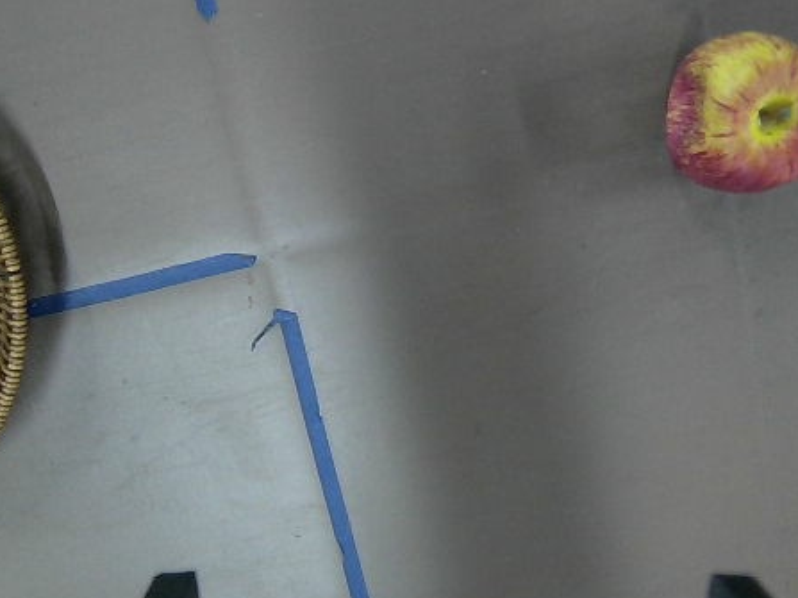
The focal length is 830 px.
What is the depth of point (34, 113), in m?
0.42
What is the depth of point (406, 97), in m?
0.42
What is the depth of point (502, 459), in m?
0.46
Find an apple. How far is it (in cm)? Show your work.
Location: (752, 102)
Edges: (752, 33), (752, 191)
Apparent span = 191 - 33 = 158 px
True span ≈ 6.8 cm
Depth = focal length × true span / apparent span = 830 × 6.8 / 158 = 35.7 cm
